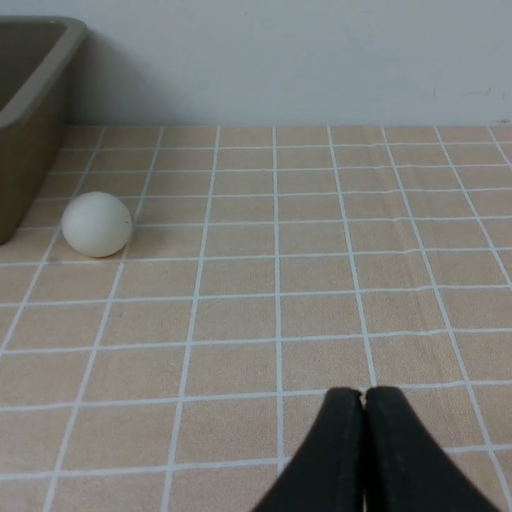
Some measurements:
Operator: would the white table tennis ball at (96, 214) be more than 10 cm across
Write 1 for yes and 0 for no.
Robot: 0
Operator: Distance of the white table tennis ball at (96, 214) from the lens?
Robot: roughly 39.1 cm
